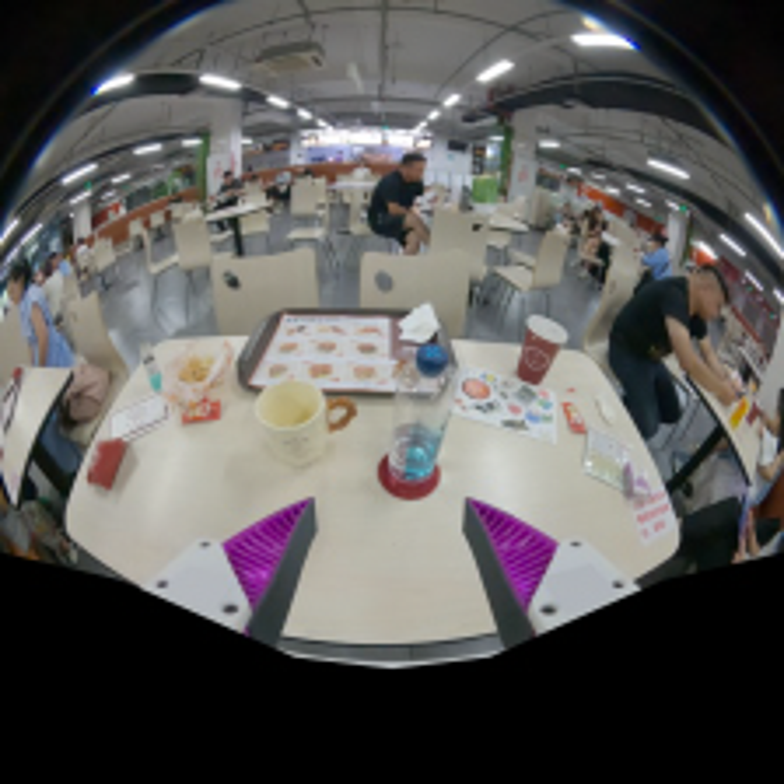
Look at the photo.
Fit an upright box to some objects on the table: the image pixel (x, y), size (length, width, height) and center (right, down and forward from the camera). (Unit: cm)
1. cream mug: [292, 414]; [13.0, 9.8, 10.2]; [-12.2, 4.6, 42.5] cm

